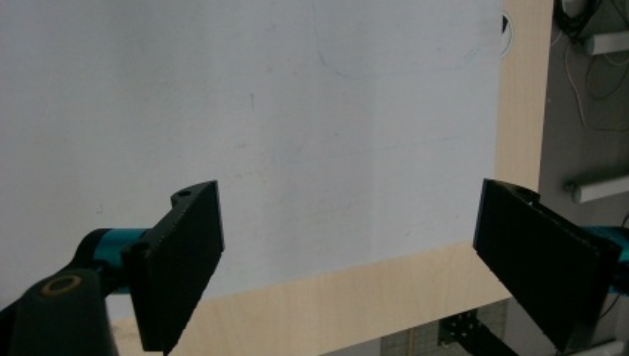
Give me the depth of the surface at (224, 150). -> roughly 0.278 m
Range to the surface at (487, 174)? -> roughly 0.361 m
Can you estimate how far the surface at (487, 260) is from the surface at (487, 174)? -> roughly 0.296 m
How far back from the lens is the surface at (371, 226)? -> roughly 0.334 m
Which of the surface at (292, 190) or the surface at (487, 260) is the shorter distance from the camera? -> the surface at (487, 260)
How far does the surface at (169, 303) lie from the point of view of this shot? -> roughly 0.071 m
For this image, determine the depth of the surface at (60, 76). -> roughly 0.236 m
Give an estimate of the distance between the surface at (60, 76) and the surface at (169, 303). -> roughly 0.250 m
